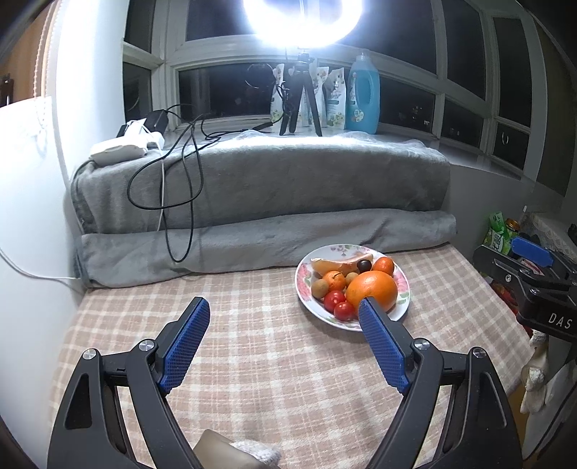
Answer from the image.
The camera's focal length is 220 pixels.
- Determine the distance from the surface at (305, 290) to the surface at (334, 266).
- around 61 mm
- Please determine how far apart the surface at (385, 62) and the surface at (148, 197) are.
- around 1259 mm
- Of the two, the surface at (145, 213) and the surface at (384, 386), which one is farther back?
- the surface at (145, 213)
